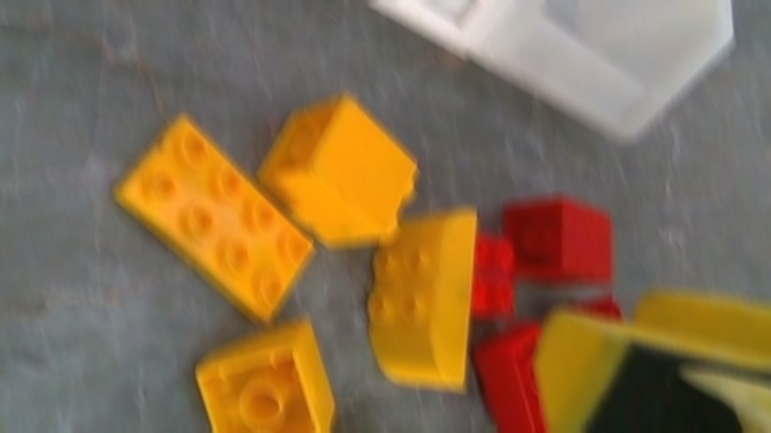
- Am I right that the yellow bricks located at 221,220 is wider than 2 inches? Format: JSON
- {"answer": false}
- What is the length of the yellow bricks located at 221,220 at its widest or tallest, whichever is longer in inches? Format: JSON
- {"answer_in": 2.5}
